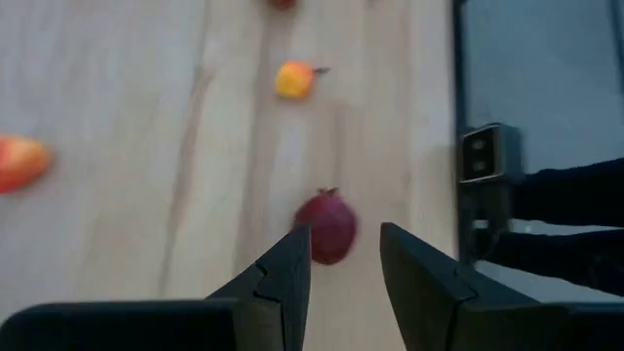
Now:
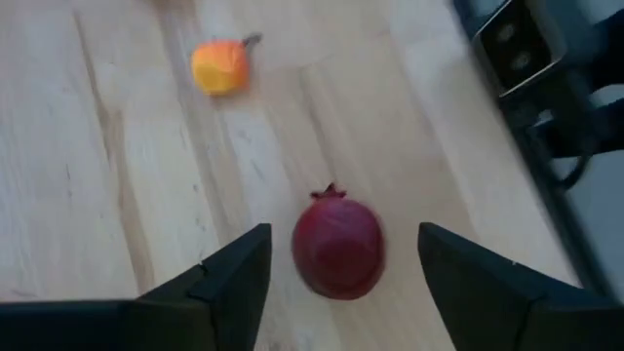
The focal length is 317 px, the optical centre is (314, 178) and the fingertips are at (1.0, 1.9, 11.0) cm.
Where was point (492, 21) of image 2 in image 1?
[474, 134]
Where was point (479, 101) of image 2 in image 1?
[446, 179]
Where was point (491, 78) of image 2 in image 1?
[459, 168]
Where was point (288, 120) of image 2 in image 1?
[321, 134]
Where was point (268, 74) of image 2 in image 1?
[321, 98]
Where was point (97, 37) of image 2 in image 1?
[216, 21]
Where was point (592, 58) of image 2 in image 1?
[518, 183]
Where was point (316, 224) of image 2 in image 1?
[319, 207]
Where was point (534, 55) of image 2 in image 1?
[487, 165]
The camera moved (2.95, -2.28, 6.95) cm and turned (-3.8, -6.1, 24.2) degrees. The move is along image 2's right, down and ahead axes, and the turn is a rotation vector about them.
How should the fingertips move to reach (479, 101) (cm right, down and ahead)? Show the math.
In image 1: (446, 179)
Lens distortion: small
With the camera's turn undone = (446, 179) rotated by (3.8, 6.1, -24.2) degrees = (471, 93)
Parallax in x = 471 - 479 = -8 px, too small to triangulate
Depth by eye: about 19.8 cm
Right of the camera = (x - centre x) * depth / focal length = (479 - 314) * 19.8 / 317 = 10.3 cm
Down from the camera = (y - centre y) * depth / focal length = (101 - 178) * 19.8 / 317 = -4.8 cm
Offset = (right, down, depth) - fingertips = (10.3, -4.8, 19.8) - (1.0, 1.9, 11.0) = (9.3, -6.7, 8.8) cm
Is that point where the fingertips would close? no
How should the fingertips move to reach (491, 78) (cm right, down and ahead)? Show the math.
In image 1: (459, 168)
Lens distortion: small
With the camera's turn undone = (459, 168) rotated by (3.8, 6.1, -24.2) degrees = (480, 76)
Parallax in x = 480 - 491 = -11 px
Pixels from centre = 480 - 314 = 166 px
Depth = (focal length * move right - pixels from centre * move ahead) / parallax = (317 * 2.95 - 166 * 6.95) / (-11) = (935.15 - 1153.7) / (-11) = -218.55 / (-11) = 19.9 cm
Right of the camera = (x - centre x) * depth / focal length = (491 - 314) * 19.9 / 317 = 11.1 cm
Down from the camera = (y - centre y) * depth / focal length = (78 - 178) * 19.9 / 317 = -6.3 cm
Offset = (right, down, depth) - fingertips = (11.1, -6.3, 19.9) - (1.0, 1.9, 11.0) = (10.1, -8.2, 8.9) cm
Is that point where the fingertips would close? no
